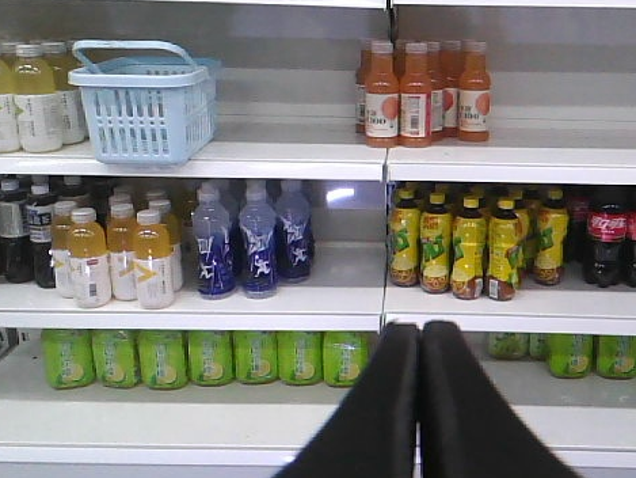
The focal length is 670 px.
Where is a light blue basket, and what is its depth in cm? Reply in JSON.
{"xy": [147, 105], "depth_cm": 107.5}
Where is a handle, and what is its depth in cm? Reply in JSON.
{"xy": [87, 44], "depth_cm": 104.9}
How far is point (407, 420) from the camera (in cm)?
8.5
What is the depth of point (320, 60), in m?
1.459
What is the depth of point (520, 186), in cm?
131.4
